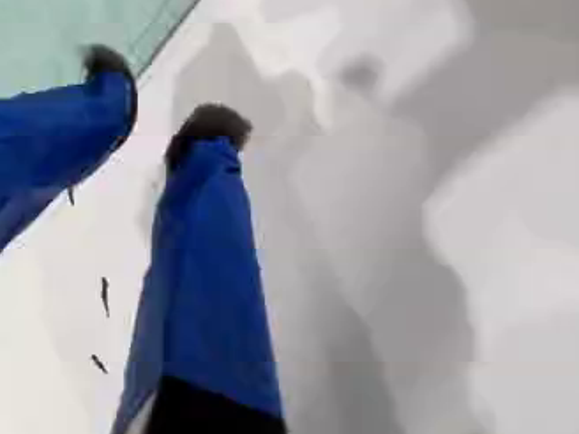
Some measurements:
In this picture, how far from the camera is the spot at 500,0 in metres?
0.164 m.
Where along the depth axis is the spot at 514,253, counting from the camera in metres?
0.169 m.
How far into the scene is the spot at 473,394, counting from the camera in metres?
0.175 m.
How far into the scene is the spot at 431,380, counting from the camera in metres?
0.178 m.
